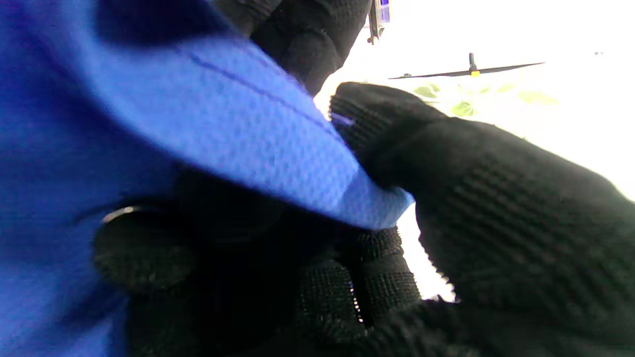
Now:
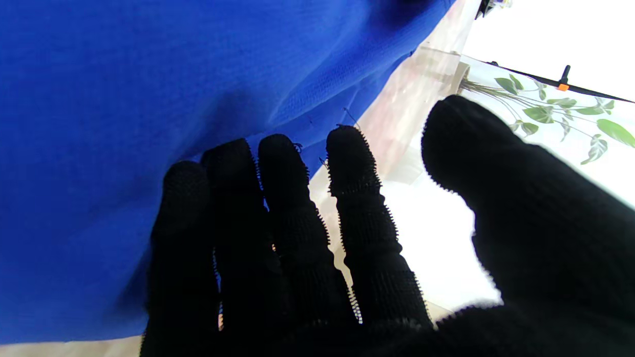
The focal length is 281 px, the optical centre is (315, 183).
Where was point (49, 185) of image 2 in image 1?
out of view
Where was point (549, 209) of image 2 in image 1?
on the gripper
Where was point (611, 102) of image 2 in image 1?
[522, 71]
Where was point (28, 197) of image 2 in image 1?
out of view
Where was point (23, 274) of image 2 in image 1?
out of view
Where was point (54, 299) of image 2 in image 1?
out of view
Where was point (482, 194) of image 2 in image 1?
on the gripper
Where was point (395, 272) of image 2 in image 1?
on the gripper
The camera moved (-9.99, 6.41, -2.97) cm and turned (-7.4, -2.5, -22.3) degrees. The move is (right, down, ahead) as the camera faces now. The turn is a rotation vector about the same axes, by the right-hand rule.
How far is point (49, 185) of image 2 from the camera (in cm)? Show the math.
Same point in image 1: out of view, so can't triangulate
Estimated depth ≈ 6.8 cm
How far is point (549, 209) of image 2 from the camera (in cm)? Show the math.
Same point in image 1: it moves with the camera, so can't triangulate
Estimated depth ≈ 5.2 cm
